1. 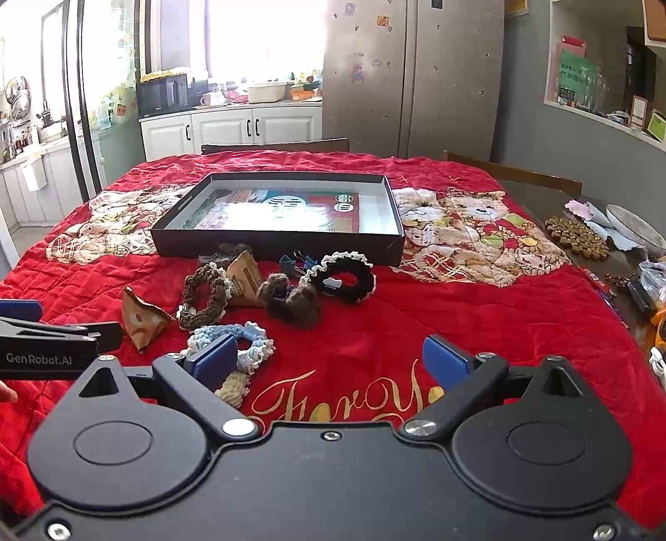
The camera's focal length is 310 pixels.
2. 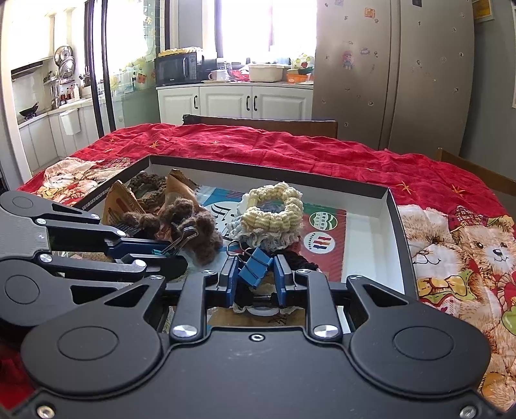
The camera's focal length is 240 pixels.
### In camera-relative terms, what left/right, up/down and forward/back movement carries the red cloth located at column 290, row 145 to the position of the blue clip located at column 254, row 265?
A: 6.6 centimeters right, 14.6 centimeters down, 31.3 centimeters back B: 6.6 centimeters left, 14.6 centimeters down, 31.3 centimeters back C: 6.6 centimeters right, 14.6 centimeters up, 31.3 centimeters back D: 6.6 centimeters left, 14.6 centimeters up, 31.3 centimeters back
B: 6.6 centimeters left, 14.6 centimeters down, 31.3 centimeters back

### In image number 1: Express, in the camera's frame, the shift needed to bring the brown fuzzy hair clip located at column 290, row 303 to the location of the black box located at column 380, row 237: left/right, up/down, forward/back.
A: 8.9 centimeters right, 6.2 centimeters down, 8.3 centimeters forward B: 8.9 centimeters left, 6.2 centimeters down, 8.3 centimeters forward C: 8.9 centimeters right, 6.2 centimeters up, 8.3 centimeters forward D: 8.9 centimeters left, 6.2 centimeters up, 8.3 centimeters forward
C: 8.9 centimeters right, 6.2 centimeters up, 8.3 centimeters forward

